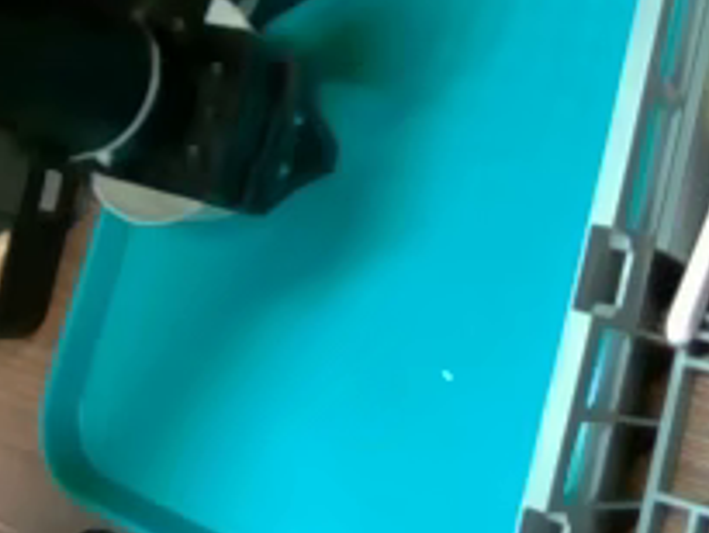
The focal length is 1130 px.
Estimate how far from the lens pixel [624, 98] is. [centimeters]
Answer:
37.3 cm.
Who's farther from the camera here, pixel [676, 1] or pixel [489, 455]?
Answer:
Pixel [489, 455].
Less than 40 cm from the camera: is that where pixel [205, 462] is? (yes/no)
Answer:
No.
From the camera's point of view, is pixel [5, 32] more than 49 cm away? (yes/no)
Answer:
No.
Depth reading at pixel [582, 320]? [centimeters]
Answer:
37.1 cm.
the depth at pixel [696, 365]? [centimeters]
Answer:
42.9 cm.
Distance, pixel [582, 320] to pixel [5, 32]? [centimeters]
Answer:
20.7 cm.
